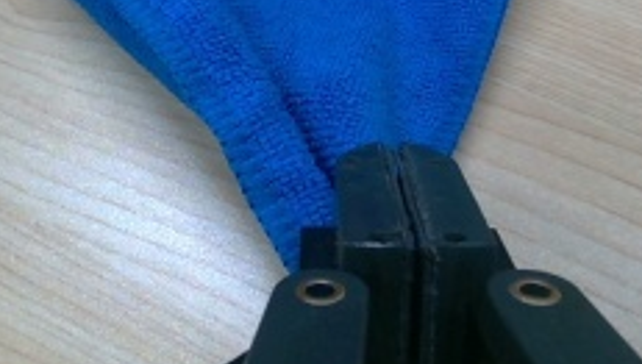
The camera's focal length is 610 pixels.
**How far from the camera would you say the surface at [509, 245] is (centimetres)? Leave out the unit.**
13.1

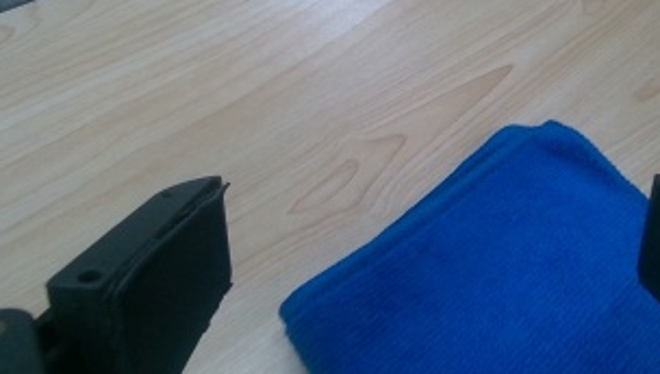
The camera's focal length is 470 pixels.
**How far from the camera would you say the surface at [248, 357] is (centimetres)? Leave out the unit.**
16.8

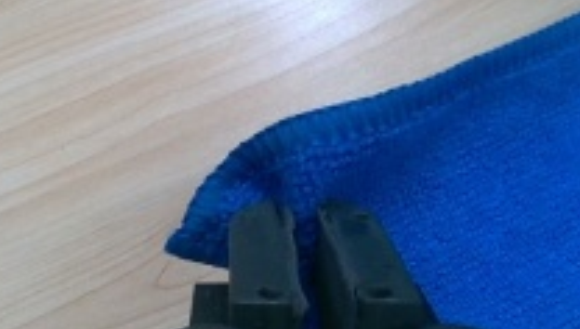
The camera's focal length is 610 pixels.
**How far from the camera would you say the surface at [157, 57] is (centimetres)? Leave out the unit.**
25.0

